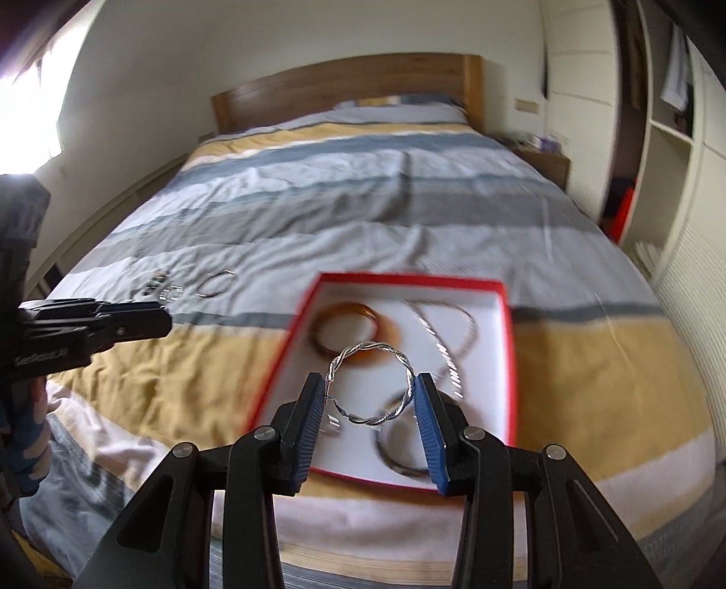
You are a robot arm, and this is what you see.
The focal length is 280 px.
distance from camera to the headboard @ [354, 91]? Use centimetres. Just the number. 136.8
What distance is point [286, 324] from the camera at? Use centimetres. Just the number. 31.5
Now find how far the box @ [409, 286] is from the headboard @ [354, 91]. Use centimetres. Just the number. 172.2
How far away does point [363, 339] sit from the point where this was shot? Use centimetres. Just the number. 29.0
